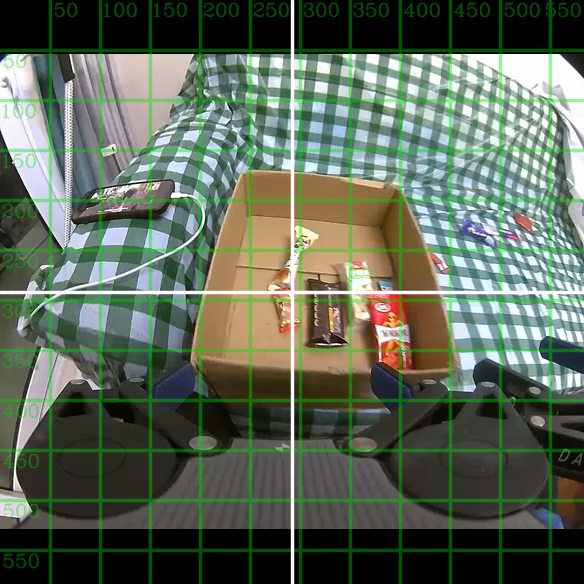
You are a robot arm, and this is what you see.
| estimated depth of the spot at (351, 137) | 600mm |
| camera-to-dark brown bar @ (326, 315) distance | 366mm |
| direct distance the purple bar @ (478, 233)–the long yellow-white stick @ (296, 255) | 470mm |
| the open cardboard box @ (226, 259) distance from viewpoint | 365mm |
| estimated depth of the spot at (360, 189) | 431mm |
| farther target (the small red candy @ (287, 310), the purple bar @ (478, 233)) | The purple bar |
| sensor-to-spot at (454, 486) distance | 38mm |
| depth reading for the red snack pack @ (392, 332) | 341mm |
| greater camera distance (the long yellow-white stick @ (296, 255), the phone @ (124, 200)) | The long yellow-white stick |
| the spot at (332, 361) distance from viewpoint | 344mm |
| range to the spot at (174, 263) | 329mm |
